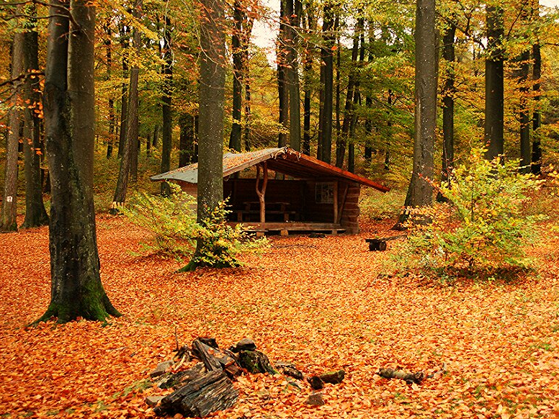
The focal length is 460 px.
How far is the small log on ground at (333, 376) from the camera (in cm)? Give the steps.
Edge pixels: (318, 378), (345, 372)
Real size: about 28.6 cm
Size in pixels = sqrt((345 - 318)^2 + (378 - 372)^2) = 28 px
Depth = focal length * real size / size in pixels = 460 * 28.6 / 28 = 469.9 cm
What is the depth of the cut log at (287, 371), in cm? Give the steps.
Edge pixels: (274, 365), (304, 377)
Real size: about 34.5 cm
Size in pixels = sqrt((304 - 274)^2 + (377 - 365)^2) = 32 px
Depth = focal length * real size / size in pixels = 460 * 34.5 / 32 = 495.9 cm
